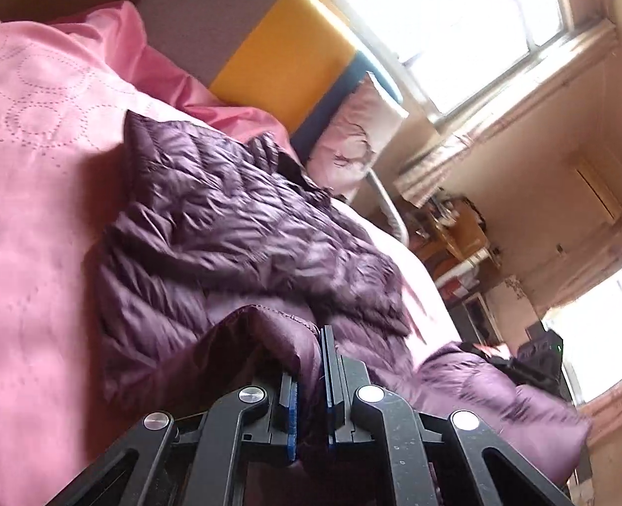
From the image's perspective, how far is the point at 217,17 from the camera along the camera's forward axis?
68.8 centimetres

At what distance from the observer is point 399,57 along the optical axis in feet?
4.356

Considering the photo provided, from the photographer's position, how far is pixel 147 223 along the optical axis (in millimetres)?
200

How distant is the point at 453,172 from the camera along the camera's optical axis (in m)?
2.081

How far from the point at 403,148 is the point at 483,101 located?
649mm

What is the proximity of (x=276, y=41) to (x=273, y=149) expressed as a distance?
675mm

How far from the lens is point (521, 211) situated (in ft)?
8.561

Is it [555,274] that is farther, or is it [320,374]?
[555,274]

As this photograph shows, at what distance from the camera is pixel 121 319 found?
0.507 feet

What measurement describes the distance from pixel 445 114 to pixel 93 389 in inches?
82.64

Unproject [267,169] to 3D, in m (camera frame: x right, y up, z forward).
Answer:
(-0.059, 0.113, 0.406)

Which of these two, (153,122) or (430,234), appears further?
(430,234)

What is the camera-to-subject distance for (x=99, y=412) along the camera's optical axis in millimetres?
127

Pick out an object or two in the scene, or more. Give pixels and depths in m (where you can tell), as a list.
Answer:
- smooth pink satin sheet [3,188]
- pale printed pillow [355,143]: 1.108 m
- purple quilted puffer jacket [231,247]: 0.246 m
- padded headboard [281,59]: 0.874 m

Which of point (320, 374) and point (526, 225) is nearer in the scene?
point (320, 374)

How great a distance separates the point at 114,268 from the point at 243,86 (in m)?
0.907

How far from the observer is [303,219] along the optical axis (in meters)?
0.365

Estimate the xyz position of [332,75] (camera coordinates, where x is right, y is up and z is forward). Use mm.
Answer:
(80, 652, 997)
